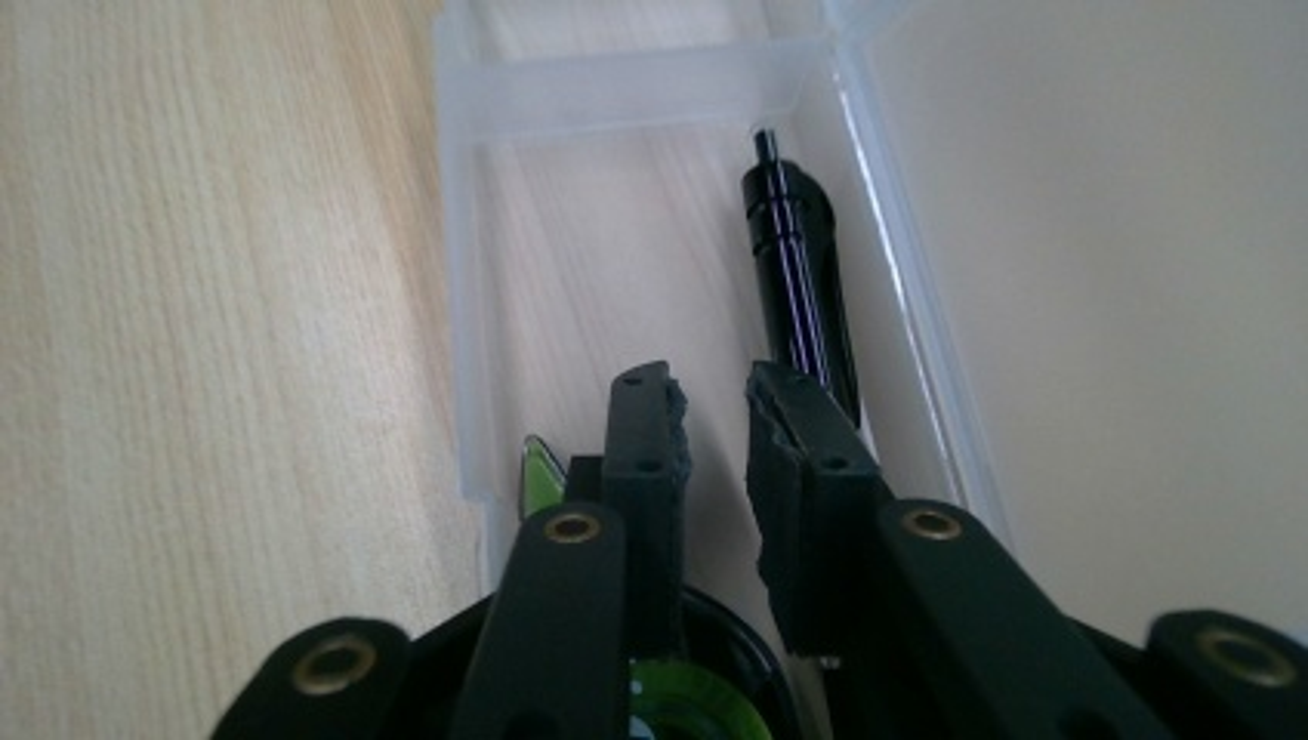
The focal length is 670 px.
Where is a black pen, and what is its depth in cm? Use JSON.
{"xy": [788, 208], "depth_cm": 11.6}
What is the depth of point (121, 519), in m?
0.109
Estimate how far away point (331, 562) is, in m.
0.109
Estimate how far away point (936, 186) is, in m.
0.137
